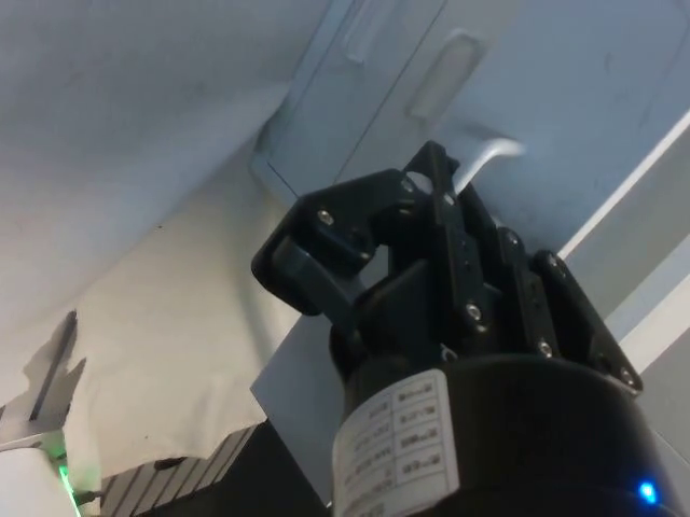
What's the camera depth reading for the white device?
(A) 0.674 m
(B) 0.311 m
A
